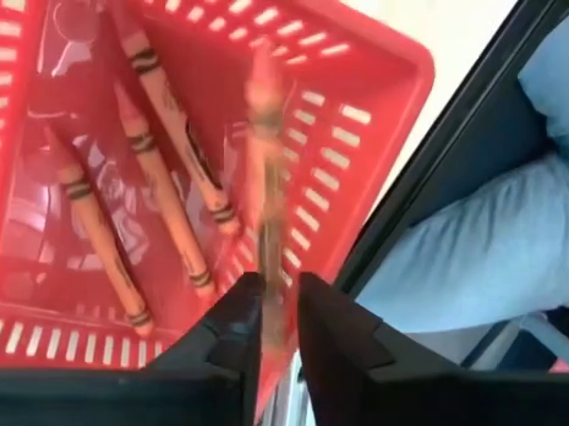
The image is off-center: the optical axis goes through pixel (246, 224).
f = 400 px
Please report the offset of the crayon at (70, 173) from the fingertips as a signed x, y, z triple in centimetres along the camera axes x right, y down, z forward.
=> (-7.2, -3.7, 3.0)
